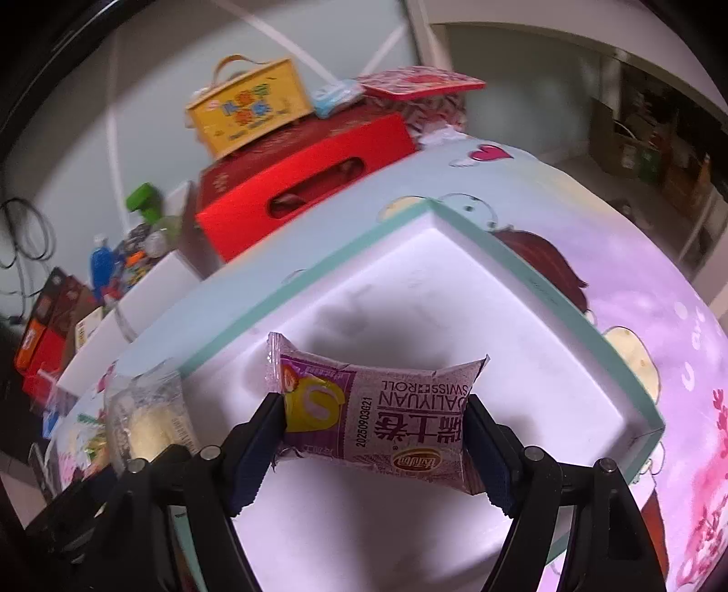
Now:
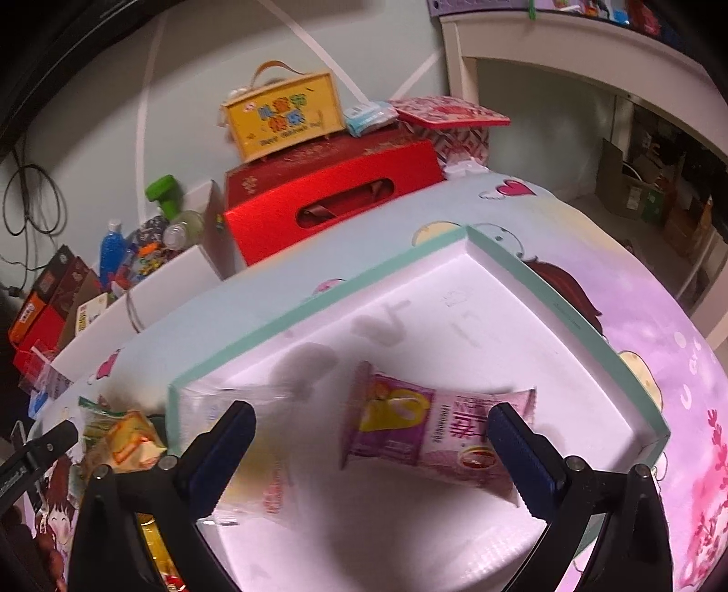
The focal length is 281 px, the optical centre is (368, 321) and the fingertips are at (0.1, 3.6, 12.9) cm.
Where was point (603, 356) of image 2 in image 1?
[586, 337]
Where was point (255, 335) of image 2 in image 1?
[224, 335]
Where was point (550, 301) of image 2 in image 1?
[524, 277]
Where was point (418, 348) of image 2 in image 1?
[380, 335]
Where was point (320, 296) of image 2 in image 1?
[282, 288]
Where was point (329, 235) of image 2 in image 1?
[300, 222]
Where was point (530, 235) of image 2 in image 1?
[505, 202]
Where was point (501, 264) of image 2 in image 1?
[469, 237]
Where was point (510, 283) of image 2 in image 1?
[480, 257]
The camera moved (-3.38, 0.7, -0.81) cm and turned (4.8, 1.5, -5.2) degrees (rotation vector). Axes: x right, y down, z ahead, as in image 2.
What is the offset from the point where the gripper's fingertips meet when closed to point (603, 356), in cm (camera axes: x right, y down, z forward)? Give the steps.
Same point in image 1: (586, 337)
Lens distortion: too large to triangulate
Depth by eye ~ 13.6 cm
Right of the camera ~ 15.5 cm
Down from the camera ~ 2.3 cm
From the fingertips = (right, down, depth) - fingertips = (15.5, 2.3, 13.6) - (0.1, 3.6, 12.9) = (15.4, -1.3, 0.7) cm
Between the fingers? no
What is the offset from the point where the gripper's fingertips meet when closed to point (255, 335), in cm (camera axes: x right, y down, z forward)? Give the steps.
Same point in image 1: (224, 335)
Lens distortion: too large to triangulate
Depth by eye ~ 20.6 cm
Right of the camera ~ -8.9 cm
Down from the camera ~ 1.1 cm
From the fingertips = (right, down, depth) - fingertips = (-8.9, 1.1, 20.6) - (0.1, 3.6, 12.9) = (-9.0, -2.5, 7.7) cm
Between the fingers? no
